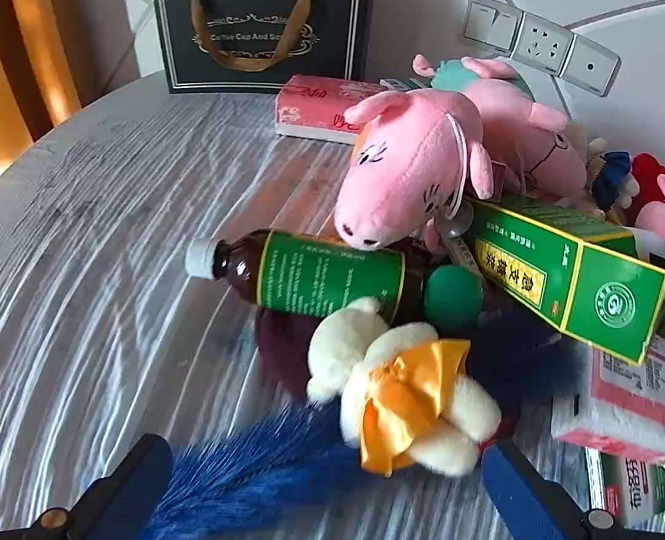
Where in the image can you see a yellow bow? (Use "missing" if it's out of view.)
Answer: (405, 395)
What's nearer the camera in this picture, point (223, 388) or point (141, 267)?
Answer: point (223, 388)
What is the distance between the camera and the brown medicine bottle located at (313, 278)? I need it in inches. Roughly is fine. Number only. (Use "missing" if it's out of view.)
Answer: 9
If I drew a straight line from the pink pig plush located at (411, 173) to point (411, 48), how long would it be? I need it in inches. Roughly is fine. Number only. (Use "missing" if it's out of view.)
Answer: 17
